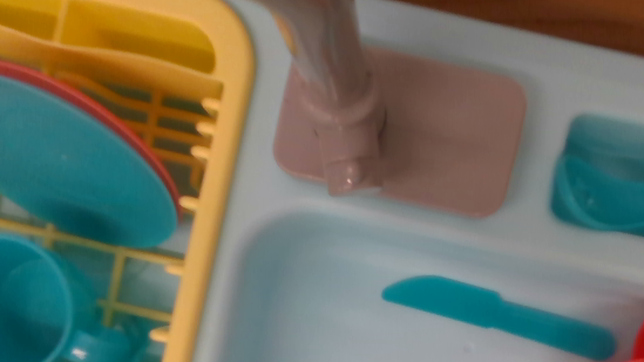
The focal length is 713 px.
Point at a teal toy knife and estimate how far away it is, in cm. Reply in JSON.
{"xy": [498, 313], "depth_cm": 32.5}
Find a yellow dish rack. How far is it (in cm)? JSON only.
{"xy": [217, 192], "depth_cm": 26.1}
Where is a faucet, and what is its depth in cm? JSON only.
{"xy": [335, 87], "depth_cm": 19.2}
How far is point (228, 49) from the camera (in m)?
0.262
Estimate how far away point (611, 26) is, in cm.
36.8
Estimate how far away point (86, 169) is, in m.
0.285
